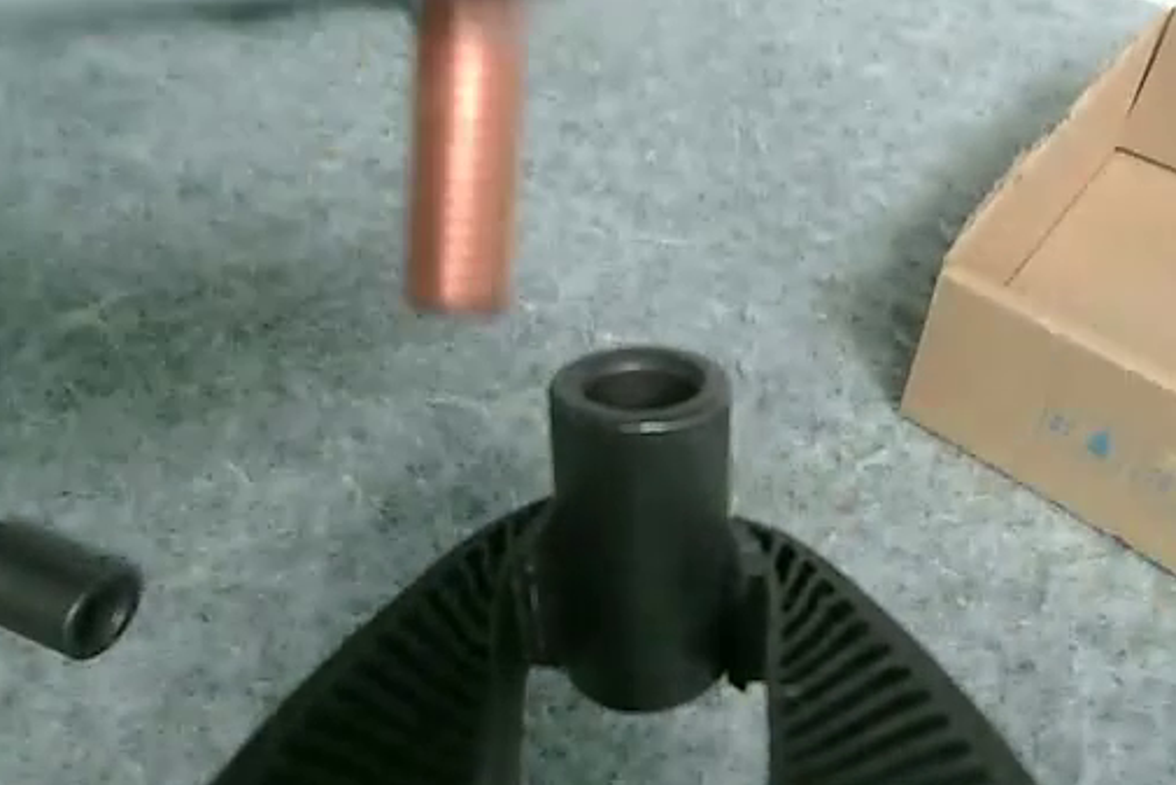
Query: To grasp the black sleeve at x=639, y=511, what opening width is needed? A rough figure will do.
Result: 20 millimetres.
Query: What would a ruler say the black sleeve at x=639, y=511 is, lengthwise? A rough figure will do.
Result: 39 millimetres.
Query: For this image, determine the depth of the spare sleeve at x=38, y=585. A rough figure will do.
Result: 199 millimetres.
